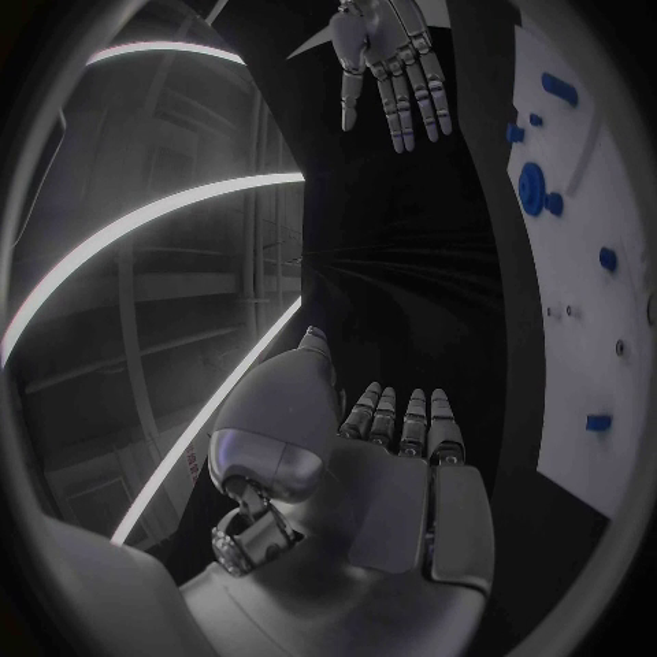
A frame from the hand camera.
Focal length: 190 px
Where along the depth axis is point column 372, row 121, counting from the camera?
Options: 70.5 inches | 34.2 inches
34.2 inches
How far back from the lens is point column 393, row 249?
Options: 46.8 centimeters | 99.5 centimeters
99.5 centimeters
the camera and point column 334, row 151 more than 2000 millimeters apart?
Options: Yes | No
No
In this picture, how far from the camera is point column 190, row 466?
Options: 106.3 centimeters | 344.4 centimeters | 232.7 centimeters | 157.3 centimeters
157.3 centimeters
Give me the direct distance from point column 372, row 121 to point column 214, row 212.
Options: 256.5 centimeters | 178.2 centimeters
178.2 centimeters
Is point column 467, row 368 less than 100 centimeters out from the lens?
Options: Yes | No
Yes
